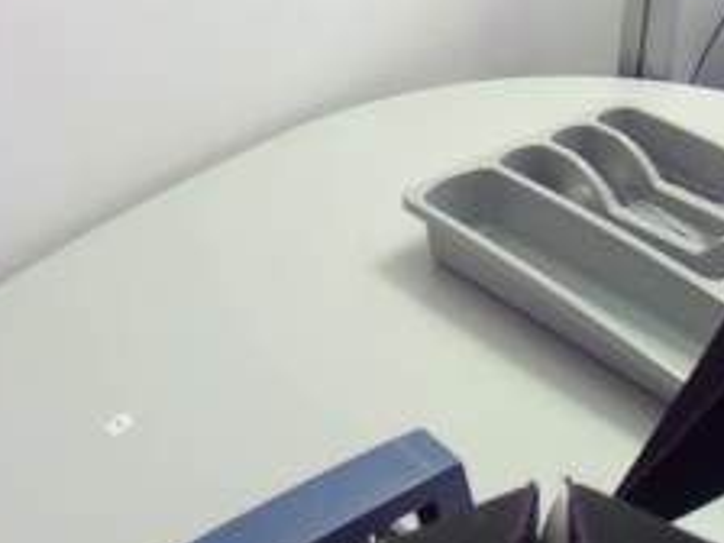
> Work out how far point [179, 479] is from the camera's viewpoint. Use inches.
17.4 inches.
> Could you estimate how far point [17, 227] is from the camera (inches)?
26.3 inches.
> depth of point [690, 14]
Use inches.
49.3 inches.
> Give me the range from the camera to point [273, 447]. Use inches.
17.9 inches.
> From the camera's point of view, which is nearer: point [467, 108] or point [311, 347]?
Point [311, 347].
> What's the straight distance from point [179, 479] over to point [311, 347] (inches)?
5.5 inches.
